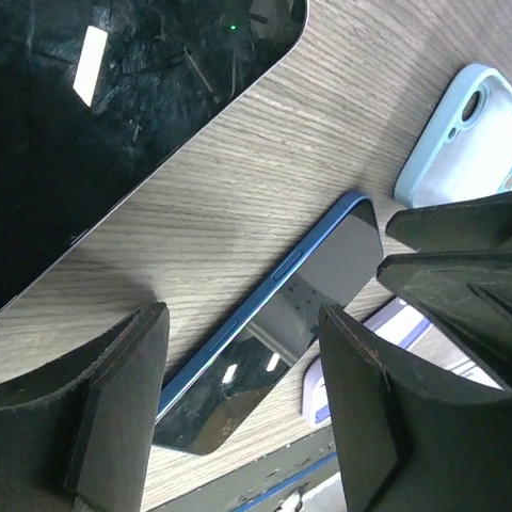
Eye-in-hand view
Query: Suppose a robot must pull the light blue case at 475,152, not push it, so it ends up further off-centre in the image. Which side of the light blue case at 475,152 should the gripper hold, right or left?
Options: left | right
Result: right
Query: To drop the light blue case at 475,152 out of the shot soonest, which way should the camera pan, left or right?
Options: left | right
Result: left
